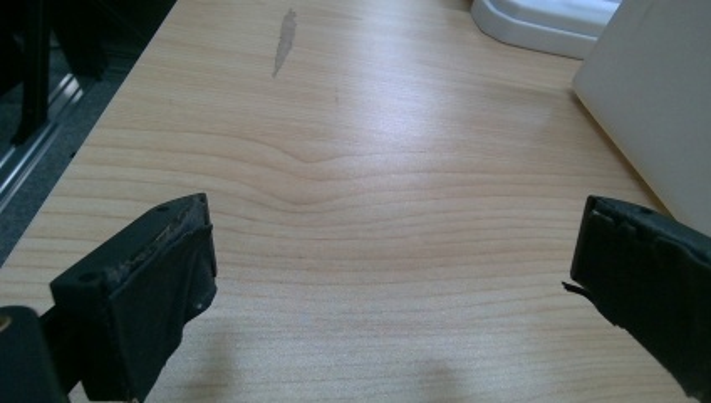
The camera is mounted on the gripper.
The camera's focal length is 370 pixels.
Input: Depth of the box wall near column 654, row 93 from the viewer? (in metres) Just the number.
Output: 0.19
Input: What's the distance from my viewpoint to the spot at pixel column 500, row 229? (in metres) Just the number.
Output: 0.15
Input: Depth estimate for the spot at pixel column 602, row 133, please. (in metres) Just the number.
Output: 0.23
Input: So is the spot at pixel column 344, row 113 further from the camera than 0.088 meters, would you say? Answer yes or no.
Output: Yes
